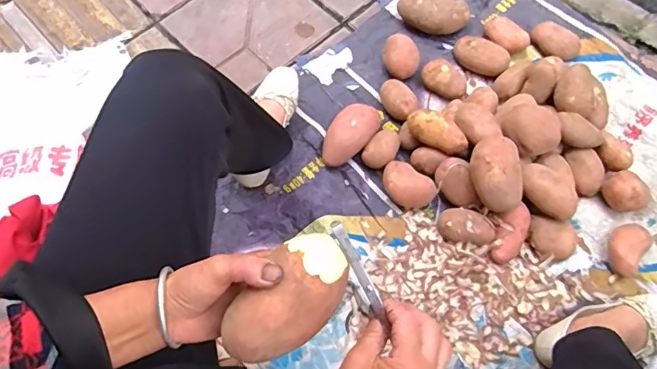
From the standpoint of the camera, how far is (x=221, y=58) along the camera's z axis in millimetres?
1062

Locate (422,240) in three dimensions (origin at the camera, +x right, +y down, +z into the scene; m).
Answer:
(0.168, 0.100, 0.873)

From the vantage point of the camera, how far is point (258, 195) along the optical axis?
0.925 meters

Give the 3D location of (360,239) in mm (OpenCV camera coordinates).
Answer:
(58, 99, 880)

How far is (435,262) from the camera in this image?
0.851 metres

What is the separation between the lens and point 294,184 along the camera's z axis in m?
0.930

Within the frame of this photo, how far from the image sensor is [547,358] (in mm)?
736

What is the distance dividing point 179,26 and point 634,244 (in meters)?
0.998

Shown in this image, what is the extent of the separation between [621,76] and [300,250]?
877 mm

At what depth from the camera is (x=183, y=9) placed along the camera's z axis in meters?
1.112

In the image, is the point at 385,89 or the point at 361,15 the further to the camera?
the point at 361,15

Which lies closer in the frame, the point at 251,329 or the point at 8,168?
the point at 251,329

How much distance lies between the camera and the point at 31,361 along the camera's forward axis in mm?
356

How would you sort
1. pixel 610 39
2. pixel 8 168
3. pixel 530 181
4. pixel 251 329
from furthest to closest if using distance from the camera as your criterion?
1. pixel 610 39
2. pixel 8 168
3. pixel 530 181
4. pixel 251 329

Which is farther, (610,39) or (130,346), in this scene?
(610,39)

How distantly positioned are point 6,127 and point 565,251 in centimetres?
104.8

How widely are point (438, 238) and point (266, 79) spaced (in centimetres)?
43.8

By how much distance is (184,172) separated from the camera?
18.42 inches

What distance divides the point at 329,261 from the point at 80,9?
1011 mm

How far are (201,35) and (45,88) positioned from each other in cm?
33.6

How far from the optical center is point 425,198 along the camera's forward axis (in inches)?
34.78

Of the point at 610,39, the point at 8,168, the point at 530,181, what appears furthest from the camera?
the point at 610,39

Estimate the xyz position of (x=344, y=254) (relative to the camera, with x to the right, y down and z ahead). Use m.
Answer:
(0.014, 0.061, 0.421)
